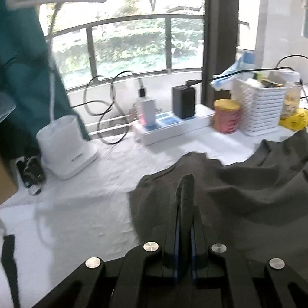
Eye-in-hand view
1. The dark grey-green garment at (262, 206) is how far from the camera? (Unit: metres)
~0.198 m
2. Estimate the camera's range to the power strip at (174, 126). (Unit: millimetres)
~372 mm
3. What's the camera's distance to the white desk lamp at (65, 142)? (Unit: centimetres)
~32.0 cm
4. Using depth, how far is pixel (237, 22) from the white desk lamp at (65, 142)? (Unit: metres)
~0.476 m
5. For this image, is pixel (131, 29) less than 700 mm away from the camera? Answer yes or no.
No
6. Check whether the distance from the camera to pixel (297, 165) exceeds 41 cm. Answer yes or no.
No
